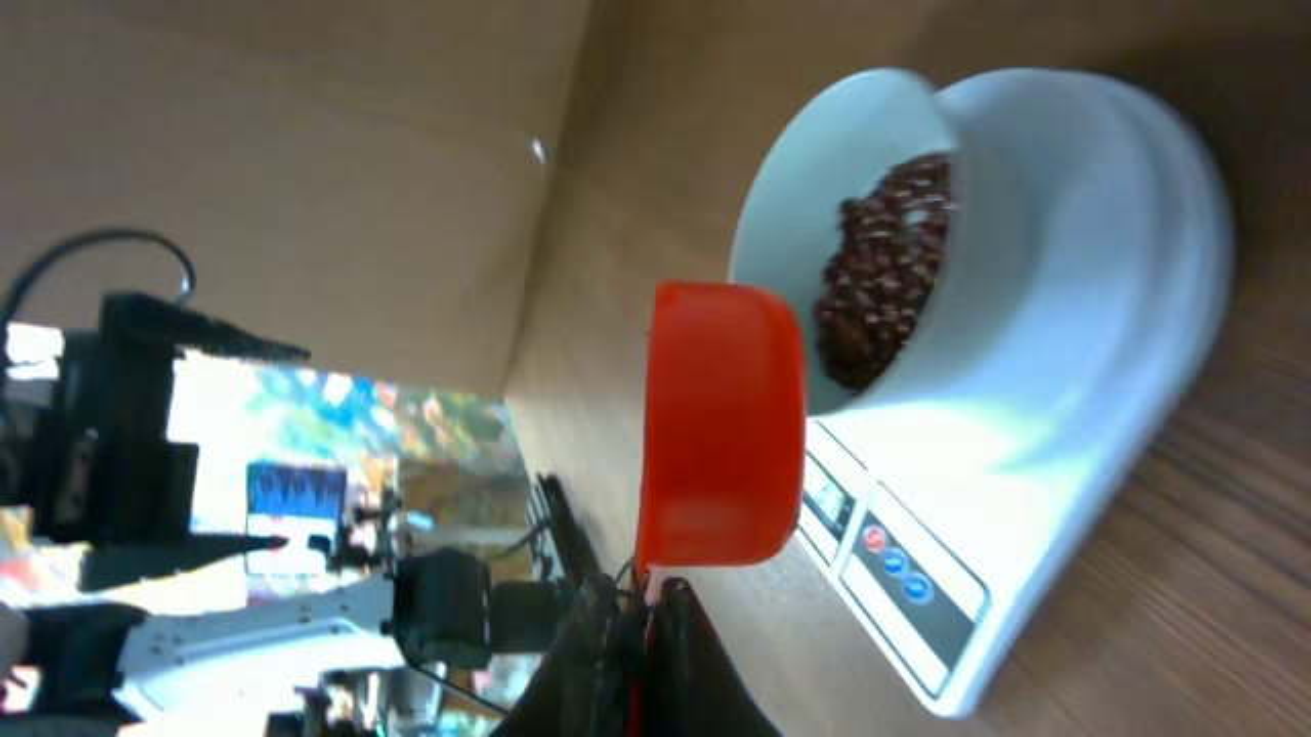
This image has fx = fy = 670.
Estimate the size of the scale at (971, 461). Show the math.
True span ≈ 22.2 cm
Opposite edges: (801, 537), (1103, 79)
Span in the image = sqrt((1103 - 801)^2 + (537 - 79)^2) = 549 px
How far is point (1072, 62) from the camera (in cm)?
24.7
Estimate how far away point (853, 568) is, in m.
0.295
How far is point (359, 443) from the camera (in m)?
2.741
